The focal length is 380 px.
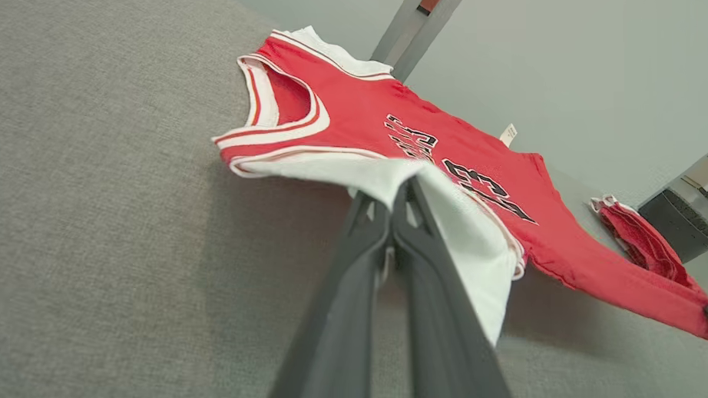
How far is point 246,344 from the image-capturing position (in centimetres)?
20.4

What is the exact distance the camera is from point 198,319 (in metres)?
0.199

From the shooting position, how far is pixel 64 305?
0.176 m

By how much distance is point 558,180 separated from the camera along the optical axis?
21.82 inches

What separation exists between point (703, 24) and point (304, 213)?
1046mm

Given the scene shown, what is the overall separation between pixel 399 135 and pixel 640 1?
0.755 m

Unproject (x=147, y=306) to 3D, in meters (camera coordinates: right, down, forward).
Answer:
(-0.100, 0.052, 0.192)

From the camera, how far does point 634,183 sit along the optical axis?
1103 millimetres

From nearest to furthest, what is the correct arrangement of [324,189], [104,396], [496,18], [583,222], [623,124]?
[104,396], [324,189], [583,222], [496,18], [623,124]

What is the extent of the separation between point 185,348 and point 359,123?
0.218 metres

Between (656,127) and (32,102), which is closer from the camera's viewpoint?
(32,102)

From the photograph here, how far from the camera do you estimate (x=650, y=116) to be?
0.918 m

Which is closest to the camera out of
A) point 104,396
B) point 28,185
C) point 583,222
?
point 104,396

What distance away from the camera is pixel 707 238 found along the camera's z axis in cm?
111.9

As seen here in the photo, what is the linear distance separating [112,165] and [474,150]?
1.191 ft

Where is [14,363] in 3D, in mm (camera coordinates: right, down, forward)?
(-137, 67, 159)

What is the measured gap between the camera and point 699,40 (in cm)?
76.9

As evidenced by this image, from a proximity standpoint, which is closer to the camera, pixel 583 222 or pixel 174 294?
pixel 174 294

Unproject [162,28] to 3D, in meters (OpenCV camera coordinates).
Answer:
(-0.167, -0.149, 0.317)

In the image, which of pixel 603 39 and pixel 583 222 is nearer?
pixel 583 222

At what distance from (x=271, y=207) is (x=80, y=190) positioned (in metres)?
0.104

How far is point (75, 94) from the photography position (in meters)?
0.235

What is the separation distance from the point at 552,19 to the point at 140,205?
0.839m
